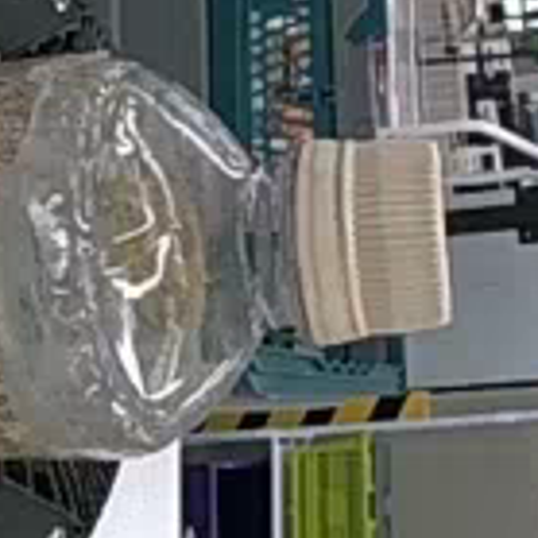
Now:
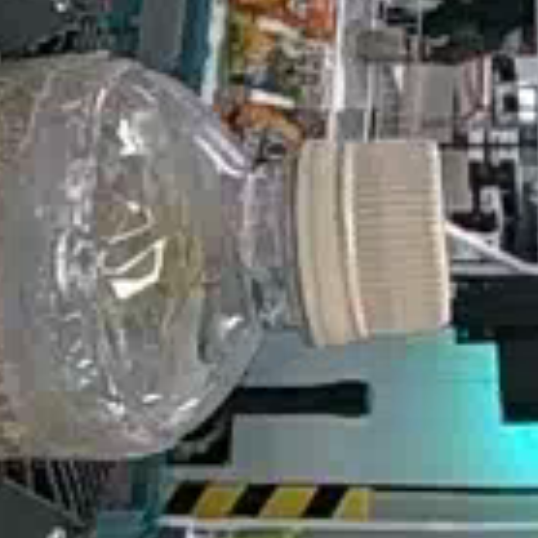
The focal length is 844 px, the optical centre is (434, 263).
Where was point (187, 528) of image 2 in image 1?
[272, 438]
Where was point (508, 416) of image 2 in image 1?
out of view
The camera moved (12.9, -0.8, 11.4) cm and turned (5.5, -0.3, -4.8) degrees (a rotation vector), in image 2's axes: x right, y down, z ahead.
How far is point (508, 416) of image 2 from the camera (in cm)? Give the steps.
Match in image 1: out of view, so can't triangulate
Depth by eye ≈ 154.5 cm
